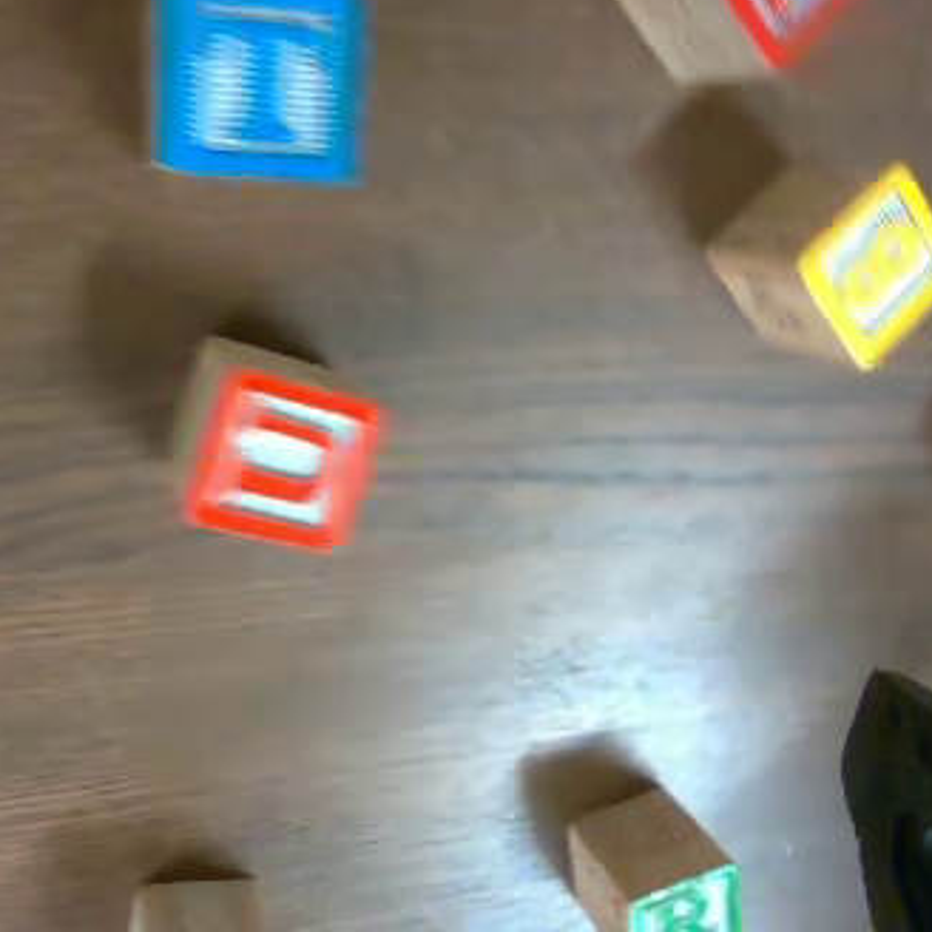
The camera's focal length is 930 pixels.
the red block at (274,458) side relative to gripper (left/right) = Left.
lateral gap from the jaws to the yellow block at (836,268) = 10.2 cm to the right.
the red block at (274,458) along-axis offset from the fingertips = 7.6 cm.
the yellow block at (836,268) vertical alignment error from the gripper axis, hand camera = 1.9 cm up.
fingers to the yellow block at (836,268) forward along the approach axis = 11.0 cm.
